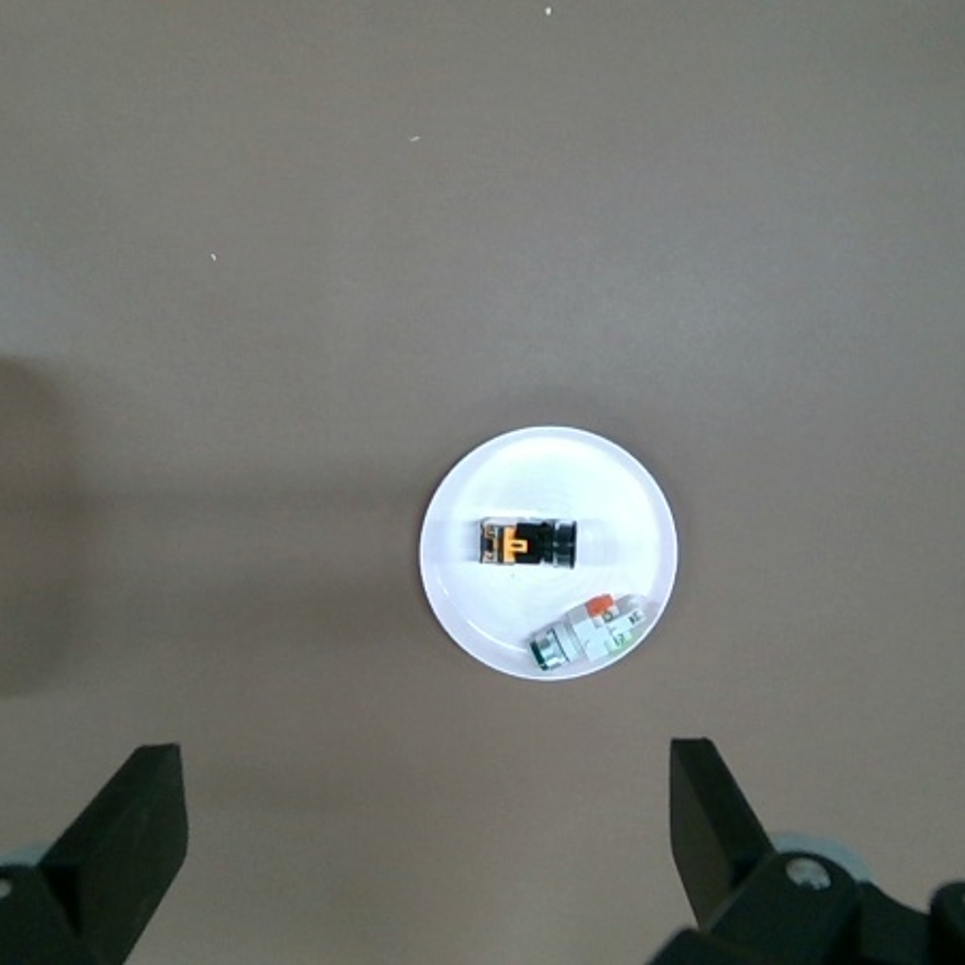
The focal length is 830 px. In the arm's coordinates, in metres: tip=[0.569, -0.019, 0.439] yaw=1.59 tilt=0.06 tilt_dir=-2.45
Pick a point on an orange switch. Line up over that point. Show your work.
Orange switch: pixel (530, 543)
Spot straight below the gripper: (482, 494)
Gap right in the image ≈ 0.033 m
Gap up in the image ≈ -0.030 m
Image right, in the arm's axes = (cos(yaw), sin(yaw)) = (cos(1.59), sin(1.59)) = (-0.019, 1.000)
Image up, in the arm's axes = (-sin(yaw), cos(yaw)) = (-1.000, -0.019)
Move = gap right × image right + gap up × image up = 0.033 × (-0.019, 1.000) + (-0.030) × (-1.000, -0.019) = (0.029, 0.034) m
Goal = tip + move = (0.569, -0.019) + (0.029, 0.034) = (0.598, 0.015) m
Length of the move = √(0.029² + 0.034²) = 0.045 m
Already lined up (within 0.02 m)? 0.045 ≥ 0.02, so no
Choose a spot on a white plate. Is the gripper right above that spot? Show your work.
White plate: pixel (457, 515)
Spot straight below the gripper: (482, 494)
Gap right in the image ≈ -0.018 m
Gap up in the image ≈ -0.015 m
Image right, in the arm's axes = (cos(yaw), sin(yaw)) = (cos(1.59), sin(1.59)) = (-0.019, 1.000)
Image up, in the arm's axes = (-sin(yaw), cos(yaw)) = (-1.000, -0.019)
Move = gap right × image right + gap up × image up = -0.018 × (-0.019, 1.000) + (-0.015) × (-1.000, -0.019) = (0.015, -0.018) m
Goal = tip + move = (0.569, -0.019) + (0.015, -0.018) = (0.584, -0.037) m
Length of the move = √(0.015² + (-0.018)²) = 0.023 m
Lined up (within 0.02 m)? 0.023 ≥ 0.02, so no
